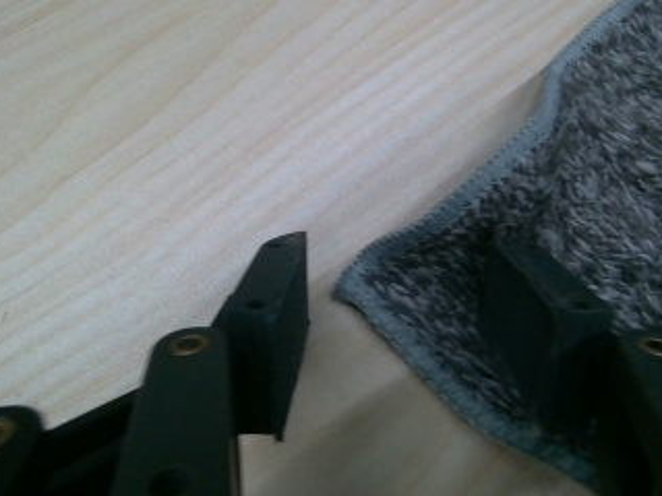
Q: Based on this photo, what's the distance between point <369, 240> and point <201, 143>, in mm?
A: Just about 56 millimetres.
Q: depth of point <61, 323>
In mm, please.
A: 115 millimetres from the camera.
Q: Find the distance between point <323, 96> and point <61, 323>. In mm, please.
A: The distance is about 93 millimetres.
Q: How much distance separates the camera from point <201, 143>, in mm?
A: About 130 millimetres from the camera.
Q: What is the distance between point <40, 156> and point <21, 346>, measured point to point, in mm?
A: 54 millimetres
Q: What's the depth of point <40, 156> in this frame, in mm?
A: 132 millimetres, roughly.
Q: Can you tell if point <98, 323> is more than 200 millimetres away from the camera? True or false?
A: False
